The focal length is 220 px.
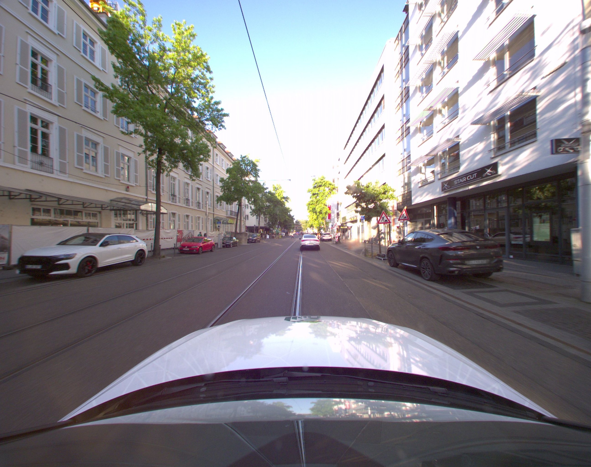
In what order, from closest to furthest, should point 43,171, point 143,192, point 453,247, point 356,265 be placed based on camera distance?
point 453,247, point 356,265, point 43,171, point 143,192

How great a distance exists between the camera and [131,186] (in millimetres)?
18295

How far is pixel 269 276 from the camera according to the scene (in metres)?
7.99

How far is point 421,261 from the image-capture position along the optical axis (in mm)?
7694

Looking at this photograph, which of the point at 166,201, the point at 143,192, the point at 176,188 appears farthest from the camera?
the point at 176,188

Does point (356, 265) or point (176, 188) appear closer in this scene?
point (356, 265)

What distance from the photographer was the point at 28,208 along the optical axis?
11.3 meters

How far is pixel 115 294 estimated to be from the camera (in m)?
5.77

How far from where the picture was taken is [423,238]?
25.9ft

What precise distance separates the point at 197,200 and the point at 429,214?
27.5 metres

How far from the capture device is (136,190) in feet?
61.8

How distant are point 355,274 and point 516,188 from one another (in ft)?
31.2

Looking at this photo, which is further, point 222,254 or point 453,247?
point 222,254

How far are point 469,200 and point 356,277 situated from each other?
1148cm

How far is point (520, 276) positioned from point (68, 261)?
15.6m

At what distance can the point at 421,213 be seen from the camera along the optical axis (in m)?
19.4

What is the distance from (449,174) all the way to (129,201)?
77.3 feet

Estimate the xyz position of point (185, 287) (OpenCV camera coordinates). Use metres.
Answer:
(-3.35, 1.60, 6.45)

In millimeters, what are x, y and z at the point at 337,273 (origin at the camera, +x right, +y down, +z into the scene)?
(1423, 1547, 8407)

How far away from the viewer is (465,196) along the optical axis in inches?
545

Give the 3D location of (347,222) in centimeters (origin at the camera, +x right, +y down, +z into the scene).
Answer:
(980, -188, 4503)

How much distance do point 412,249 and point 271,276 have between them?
17.4 feet

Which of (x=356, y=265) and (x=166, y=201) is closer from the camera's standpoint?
(x=356, y=265)
